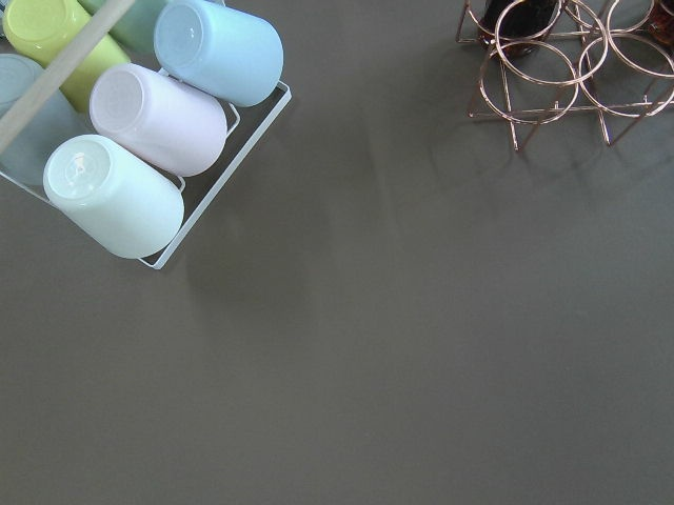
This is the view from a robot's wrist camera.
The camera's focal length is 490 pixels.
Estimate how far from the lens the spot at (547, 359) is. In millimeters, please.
433mm.

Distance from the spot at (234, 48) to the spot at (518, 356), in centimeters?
34.9cm.

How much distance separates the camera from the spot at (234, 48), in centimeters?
36.8cm.

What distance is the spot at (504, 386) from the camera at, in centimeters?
43.0cm.

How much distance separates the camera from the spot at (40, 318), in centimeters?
46.6cm.

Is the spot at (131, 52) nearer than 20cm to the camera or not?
No.

